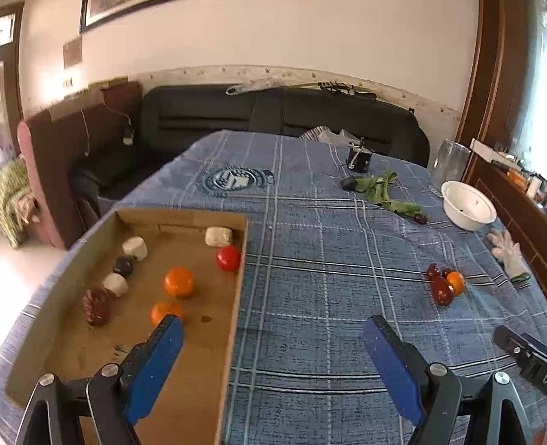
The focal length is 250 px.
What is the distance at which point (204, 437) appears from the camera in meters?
0.134

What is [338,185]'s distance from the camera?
1.676 ft

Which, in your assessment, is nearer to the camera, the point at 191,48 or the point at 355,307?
the point at 355,307

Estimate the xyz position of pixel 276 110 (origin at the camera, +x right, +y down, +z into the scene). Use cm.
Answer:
(1.6, -63.4, 132.6)

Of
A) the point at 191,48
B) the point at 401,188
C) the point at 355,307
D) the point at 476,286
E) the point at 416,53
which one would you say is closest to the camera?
the point at 355,307

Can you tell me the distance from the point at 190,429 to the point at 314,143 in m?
0.737

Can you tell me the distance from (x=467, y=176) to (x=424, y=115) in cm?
54.2

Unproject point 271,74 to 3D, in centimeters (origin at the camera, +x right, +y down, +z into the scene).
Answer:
(-1.1, -96.2, 142.5)

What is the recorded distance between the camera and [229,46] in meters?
1.361

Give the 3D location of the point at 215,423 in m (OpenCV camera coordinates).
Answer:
(-0.047, 0.156, 0.146)

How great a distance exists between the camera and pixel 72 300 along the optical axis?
214 millimetres

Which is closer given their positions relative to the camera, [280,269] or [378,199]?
[280,269]

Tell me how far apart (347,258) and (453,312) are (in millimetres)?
176

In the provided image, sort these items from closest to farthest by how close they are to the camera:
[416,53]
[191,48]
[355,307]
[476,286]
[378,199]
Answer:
[355,307] → [476,286] → [378,199] → [416,53] → [191,48]

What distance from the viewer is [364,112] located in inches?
50.24

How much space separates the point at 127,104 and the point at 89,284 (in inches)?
65.64

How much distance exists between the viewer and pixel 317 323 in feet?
0.811

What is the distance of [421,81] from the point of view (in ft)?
4.085

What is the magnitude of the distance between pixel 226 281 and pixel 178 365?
0.371 ft

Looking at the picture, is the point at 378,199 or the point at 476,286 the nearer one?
the point at 476,286

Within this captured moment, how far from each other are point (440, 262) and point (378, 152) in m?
1.138

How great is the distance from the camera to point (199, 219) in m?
0.330

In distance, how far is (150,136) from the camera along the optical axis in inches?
56.68
